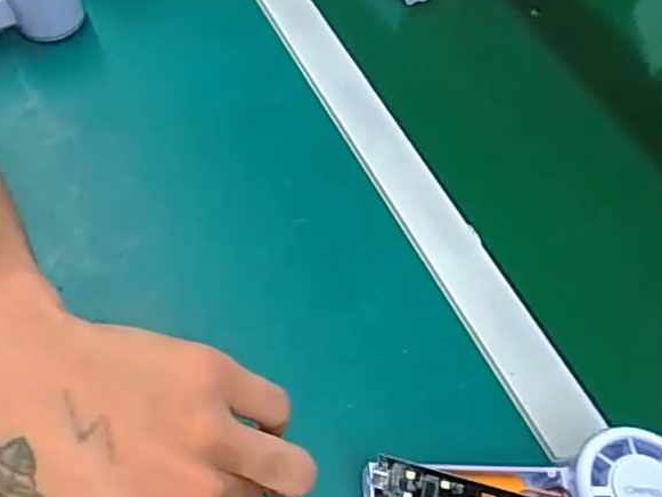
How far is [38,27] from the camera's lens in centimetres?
44.4

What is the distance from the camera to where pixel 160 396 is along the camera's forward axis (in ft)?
0.72

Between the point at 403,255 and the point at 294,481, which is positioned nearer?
the point at 294,481

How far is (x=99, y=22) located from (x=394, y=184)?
0.868 ft

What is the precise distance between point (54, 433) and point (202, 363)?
5.6 centimetres

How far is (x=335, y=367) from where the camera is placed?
0.41 m

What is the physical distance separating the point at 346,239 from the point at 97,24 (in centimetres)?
26.3

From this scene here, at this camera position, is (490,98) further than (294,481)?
Yes

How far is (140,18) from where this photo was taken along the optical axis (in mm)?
486

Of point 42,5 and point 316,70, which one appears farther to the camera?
point 316,70

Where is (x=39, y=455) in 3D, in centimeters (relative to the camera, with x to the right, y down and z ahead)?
(-9.2, 6.5, 19.8)

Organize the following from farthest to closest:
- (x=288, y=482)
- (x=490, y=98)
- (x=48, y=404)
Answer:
(x=490, y=98), (x=288, y=482), (x=48, y=404)

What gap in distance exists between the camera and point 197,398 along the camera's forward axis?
0.740 feet

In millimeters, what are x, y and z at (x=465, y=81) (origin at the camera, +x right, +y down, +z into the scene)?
(134, -171, 674)

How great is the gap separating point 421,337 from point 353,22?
15.75 inches

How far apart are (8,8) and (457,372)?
0.39 meters

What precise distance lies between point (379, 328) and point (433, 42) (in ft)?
1.24

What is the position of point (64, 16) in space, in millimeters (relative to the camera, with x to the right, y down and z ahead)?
(-197, -171, 447)

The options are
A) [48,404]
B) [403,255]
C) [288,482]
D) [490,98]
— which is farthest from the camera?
[490,98]

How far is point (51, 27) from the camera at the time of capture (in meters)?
0.45

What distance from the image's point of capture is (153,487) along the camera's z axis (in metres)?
0.21

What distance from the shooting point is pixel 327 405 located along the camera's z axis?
1.307ft

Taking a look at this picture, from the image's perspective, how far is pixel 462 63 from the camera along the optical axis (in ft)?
2.21
